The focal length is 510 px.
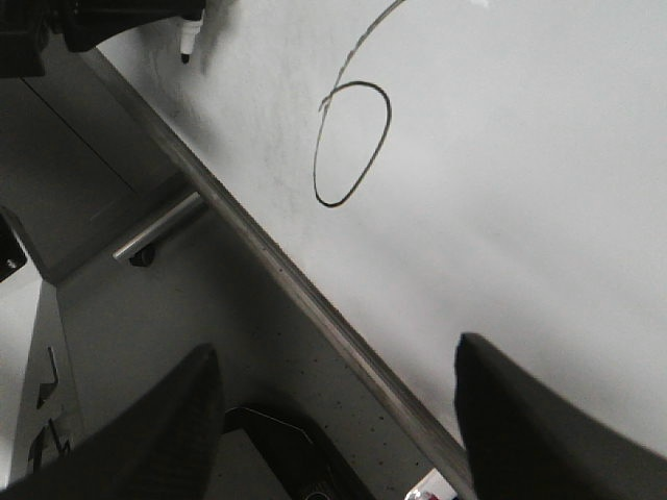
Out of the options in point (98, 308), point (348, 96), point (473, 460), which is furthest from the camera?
point (98, 308)

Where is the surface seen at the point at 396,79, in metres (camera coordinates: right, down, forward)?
(0.027, -0.072, 0.231)

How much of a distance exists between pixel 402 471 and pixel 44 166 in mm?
1022

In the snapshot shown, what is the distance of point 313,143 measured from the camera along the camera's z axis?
27.7cm

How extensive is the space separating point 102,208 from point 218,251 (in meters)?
0.320

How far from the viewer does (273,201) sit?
0.312 meters

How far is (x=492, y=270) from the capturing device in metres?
0.215

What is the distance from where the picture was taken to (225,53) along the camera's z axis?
0.318 m

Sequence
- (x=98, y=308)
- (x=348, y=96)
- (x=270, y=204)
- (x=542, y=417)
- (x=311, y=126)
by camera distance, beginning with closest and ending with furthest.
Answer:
(x=542, y=417)
(x=348, y=96)
(x=311, y=126)
(x=270, y=204)
(x=98, y=308)

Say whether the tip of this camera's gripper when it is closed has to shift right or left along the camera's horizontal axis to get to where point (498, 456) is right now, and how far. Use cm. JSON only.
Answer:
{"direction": "right", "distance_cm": 2.8}

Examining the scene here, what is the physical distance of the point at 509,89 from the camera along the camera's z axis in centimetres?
19.5

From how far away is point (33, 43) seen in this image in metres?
0.240

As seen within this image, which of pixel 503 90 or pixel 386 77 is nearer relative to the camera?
pixel 503 90

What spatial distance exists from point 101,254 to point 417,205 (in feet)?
4.532

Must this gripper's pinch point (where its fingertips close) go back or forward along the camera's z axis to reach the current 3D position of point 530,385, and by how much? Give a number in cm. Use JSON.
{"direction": "back", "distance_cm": 2.7}

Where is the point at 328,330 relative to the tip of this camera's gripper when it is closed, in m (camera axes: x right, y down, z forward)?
(-0.006, 0.020, 0.173)

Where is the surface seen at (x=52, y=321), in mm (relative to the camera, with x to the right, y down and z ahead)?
(-275, 79, 497)

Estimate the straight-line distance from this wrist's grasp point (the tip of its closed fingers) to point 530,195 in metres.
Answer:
0.119

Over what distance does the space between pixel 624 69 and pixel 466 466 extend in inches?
7.19

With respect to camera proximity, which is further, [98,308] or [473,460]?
[98,308]

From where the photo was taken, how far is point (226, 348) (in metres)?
1.222

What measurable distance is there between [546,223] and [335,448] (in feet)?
3.227

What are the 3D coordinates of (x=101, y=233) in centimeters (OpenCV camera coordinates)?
(-63.6, -1.4, 138.3)

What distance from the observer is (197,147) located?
0.362 meters

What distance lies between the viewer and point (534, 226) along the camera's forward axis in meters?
0.198

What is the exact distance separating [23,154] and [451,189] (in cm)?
117.3
